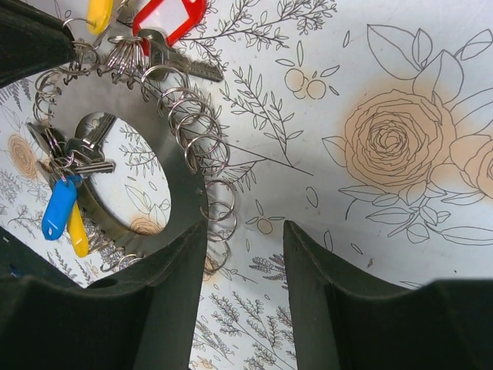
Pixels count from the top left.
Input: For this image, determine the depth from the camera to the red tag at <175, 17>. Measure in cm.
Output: 14.6 cm
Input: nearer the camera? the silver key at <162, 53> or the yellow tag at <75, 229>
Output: the silver key
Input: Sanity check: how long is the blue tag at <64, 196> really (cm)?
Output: 4.8 cm
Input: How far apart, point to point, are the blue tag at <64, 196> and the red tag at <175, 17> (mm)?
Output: 148 mm
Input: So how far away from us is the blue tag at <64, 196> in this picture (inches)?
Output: 8.5 in
